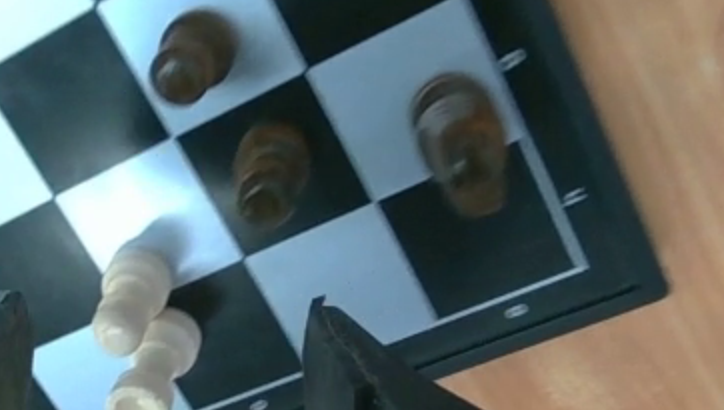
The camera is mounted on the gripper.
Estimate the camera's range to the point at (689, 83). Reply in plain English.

The point at (689, 83) sits about 193 millimeters away.

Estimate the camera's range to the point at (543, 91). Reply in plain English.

The point at (543, 91) sits about 176 millimeters away.

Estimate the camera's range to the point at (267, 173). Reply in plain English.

The point at (267, 173) sits about 159 millimeters away.

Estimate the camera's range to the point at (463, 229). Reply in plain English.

The point at (463, 229) sits about 187 millimeters away.

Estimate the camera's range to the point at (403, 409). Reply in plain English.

The point at (403, 409) sits about 95 millimeters away.

